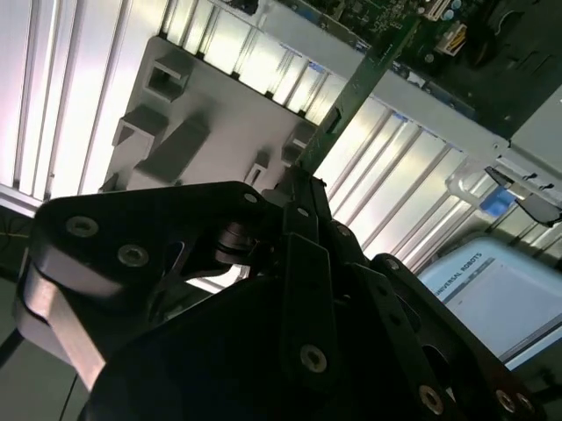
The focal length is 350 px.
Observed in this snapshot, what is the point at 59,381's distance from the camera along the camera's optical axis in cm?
154.8

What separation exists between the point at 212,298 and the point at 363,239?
0.40m

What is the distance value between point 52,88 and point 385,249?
43.9 cm

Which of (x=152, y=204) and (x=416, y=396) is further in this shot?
(x=152, y=204)

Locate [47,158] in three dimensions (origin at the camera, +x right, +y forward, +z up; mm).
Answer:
(-284, 422, 61)

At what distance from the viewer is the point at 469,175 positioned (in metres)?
0.25

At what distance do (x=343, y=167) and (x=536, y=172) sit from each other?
211 mm

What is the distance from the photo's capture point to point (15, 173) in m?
0.44

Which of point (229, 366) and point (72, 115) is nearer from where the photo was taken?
point (229, 366)

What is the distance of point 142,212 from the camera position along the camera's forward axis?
0.09m

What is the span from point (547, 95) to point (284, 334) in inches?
8.54

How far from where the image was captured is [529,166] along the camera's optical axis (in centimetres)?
20.9

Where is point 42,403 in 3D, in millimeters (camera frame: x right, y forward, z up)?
(-1017, 1476, -838)

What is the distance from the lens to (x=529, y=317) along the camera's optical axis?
48.7cm

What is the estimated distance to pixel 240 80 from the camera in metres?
0.36

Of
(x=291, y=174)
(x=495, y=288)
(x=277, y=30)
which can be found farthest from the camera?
(x=495, y=288)

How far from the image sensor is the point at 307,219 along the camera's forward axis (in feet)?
0.40

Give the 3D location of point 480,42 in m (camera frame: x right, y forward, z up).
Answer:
(0.151, 0.258, 0.124)

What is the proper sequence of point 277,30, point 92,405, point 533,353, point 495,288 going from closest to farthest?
point 92,405 → point 277,30 → point 495,288 → point 533,353

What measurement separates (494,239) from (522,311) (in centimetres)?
15.1

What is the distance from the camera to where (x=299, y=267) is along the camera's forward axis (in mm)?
87

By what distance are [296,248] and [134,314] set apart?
1.69 inches

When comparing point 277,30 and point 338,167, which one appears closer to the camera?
point 277,30
